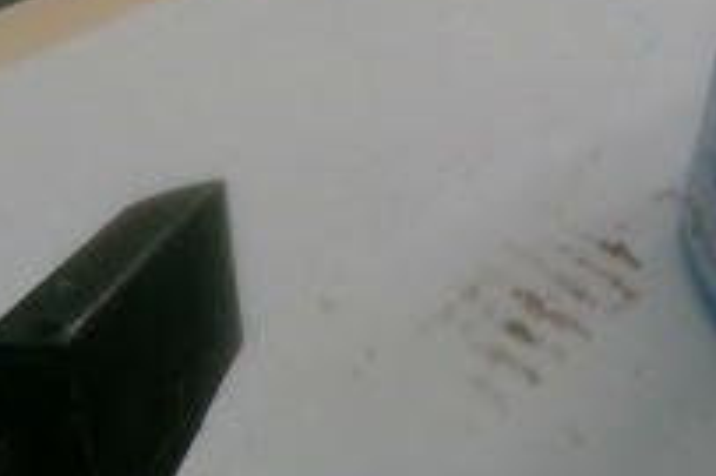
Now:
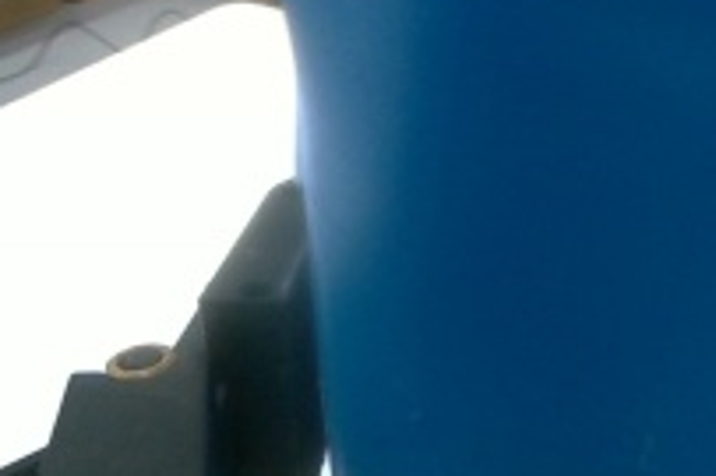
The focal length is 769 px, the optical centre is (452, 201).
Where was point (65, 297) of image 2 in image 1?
[481, 1]
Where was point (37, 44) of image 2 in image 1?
out of view
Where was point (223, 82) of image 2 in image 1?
out of view
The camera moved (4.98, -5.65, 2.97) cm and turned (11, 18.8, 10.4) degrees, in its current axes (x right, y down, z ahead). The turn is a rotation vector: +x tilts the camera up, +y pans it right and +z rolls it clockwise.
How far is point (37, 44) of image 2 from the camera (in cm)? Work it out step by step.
In image 1: out of view, so can't triangulate
Estimated depth ≈ 219.1 cm
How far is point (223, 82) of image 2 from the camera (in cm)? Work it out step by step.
In image 1: out of view, so can't triangulate
Estimated depth ≈ 50.5 cm
